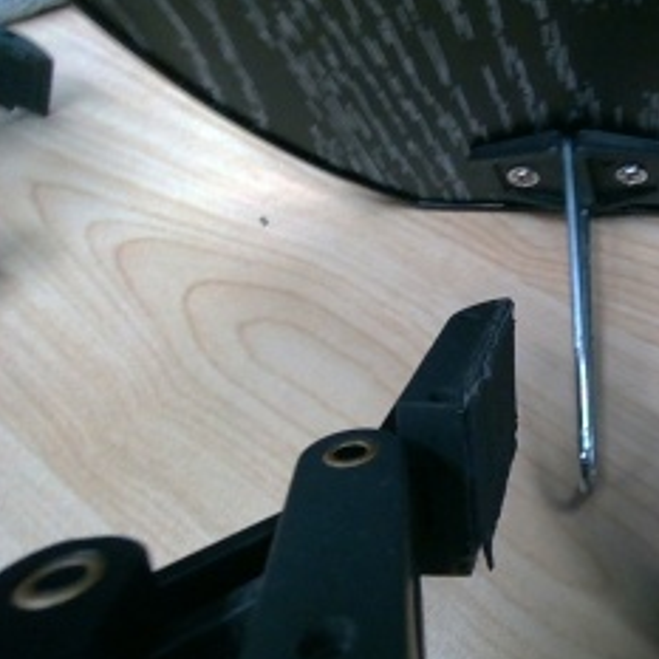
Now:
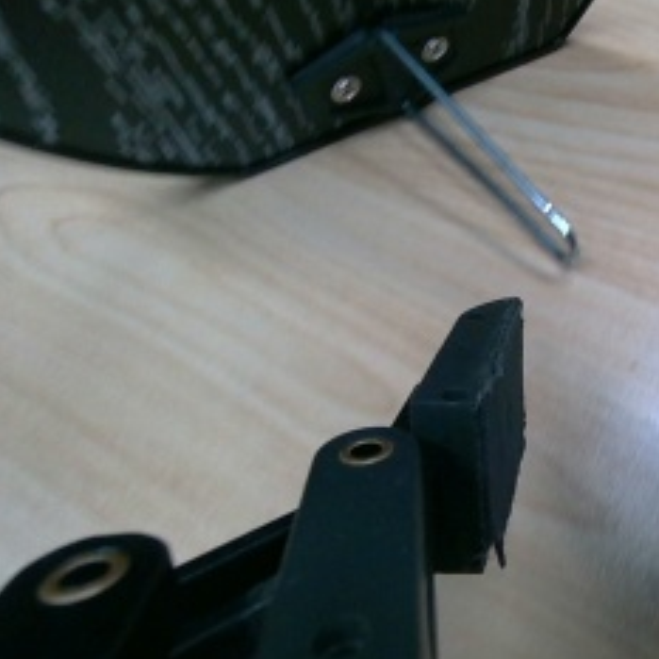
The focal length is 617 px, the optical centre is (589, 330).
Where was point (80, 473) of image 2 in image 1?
hidden
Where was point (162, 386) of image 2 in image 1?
hidden
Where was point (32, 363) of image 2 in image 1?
[220, 491]
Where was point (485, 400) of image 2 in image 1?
on the gripper
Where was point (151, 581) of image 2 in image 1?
on the gripper
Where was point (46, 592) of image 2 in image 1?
on the gripper
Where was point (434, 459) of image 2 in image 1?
on the gripper
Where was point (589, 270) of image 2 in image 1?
out of view
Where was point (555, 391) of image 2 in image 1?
out of view
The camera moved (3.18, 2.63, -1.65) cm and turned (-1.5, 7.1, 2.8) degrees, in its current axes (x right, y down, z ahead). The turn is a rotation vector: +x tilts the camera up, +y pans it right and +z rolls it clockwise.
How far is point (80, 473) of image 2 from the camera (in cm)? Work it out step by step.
In image 1: hidden, so can't triangulate
Depth: about 11.8 cm
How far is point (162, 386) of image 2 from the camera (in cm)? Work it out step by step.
In image 1: hidden, so can't triangulate
Depth: about 12.8 cm
